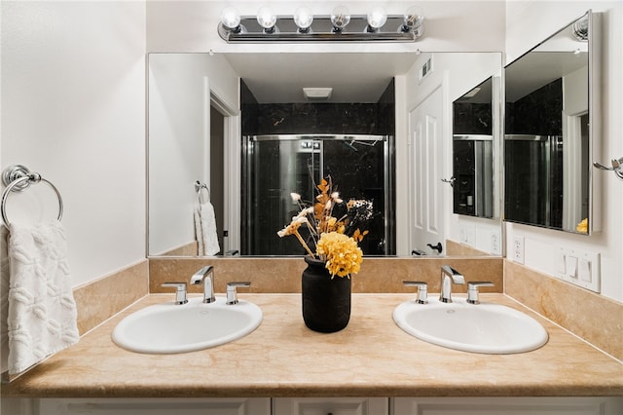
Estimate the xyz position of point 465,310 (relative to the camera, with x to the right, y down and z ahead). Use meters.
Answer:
(0.59, 0.39, 1.24)

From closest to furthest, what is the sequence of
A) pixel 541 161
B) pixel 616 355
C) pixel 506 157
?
pixel 616 355
pixel 541 161
pixel 506 157

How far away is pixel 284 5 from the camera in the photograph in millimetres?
1432

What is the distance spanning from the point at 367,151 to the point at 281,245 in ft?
1.85

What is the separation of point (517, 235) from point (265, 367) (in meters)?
1.12

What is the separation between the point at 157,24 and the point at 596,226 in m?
1.80

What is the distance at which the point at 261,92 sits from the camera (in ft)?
4.73

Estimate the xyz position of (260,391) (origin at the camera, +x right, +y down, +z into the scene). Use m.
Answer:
(-0.12, 0.44, 0.77)

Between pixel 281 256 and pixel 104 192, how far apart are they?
0.72 meters

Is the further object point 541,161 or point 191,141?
point 191,141

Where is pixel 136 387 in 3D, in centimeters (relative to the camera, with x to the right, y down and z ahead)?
(-42, 43, 77)

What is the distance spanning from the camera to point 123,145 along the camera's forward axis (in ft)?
4.15

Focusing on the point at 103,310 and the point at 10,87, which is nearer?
the point at 10,87

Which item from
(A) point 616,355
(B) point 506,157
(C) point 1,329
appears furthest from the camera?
(B) point 506,157

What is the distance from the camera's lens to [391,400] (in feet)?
2.73

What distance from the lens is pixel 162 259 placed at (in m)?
1.44

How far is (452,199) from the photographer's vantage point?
4.68 feet

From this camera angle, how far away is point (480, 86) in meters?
1.42

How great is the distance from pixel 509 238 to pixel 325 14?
49.8 inches

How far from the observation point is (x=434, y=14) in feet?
4.71

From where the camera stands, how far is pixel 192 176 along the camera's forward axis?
1465mm

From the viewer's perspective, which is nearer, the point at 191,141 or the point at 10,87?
the point at 10,87

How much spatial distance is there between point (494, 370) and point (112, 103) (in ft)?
4.87
